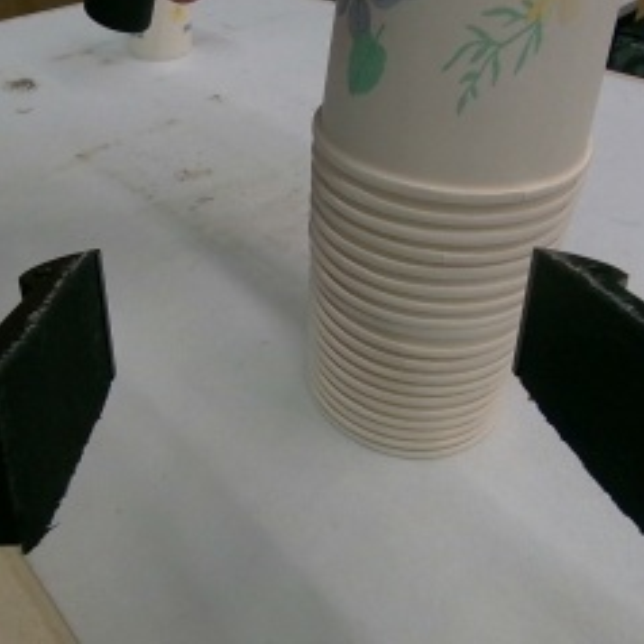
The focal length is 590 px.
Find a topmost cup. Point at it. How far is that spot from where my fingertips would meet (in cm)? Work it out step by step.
Where the fingertips would meet: at (313, 363), depth: about 11.2 cm
Topmost cup: at (464, 74), depth: about 12.1 cm
Ahead = object depth - fingertip depth = 12.1 - 11.2 = 0.9 cm
Right of the fingertips: about 3.2 cm
Down from the fingertips: about -5.9 cm
Distance = sqrt(ahead^2 + right^2 + down^2) = sqrt(0.9^2 + 3.2^2 + (-5.9)^2) = 6.8 cm
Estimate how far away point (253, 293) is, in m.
0.26
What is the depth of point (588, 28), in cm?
12.1
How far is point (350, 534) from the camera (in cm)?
17.7
